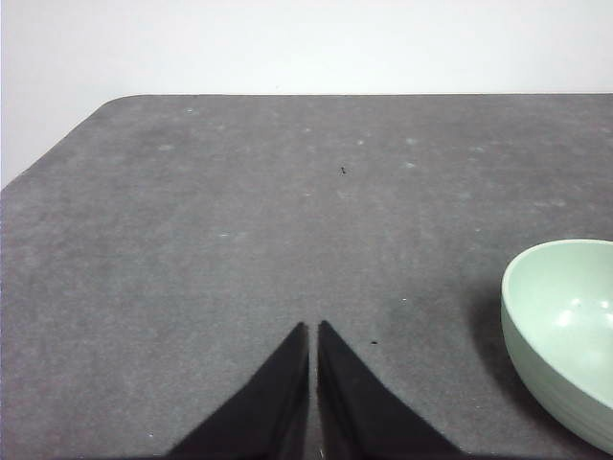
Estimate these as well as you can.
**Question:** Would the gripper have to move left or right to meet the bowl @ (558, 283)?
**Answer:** I'd say right.

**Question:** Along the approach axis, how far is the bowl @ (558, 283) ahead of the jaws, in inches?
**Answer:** 5.5 in in the pointing direction.

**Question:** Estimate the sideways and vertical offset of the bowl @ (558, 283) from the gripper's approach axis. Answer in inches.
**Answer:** The gripper should go 6.0 in right and 2.2 in down.

